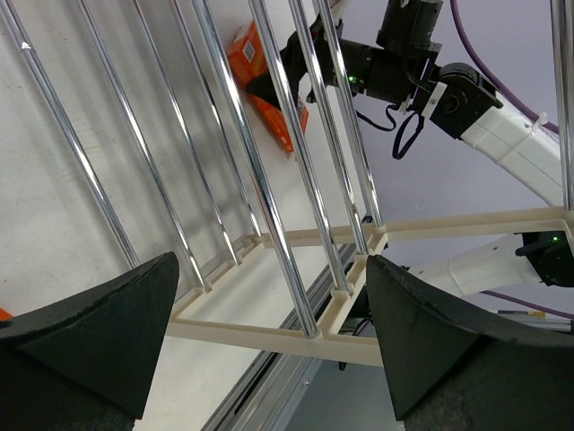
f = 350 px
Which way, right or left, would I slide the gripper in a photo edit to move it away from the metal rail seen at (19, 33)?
right

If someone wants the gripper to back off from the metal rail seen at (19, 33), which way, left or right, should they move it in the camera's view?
right

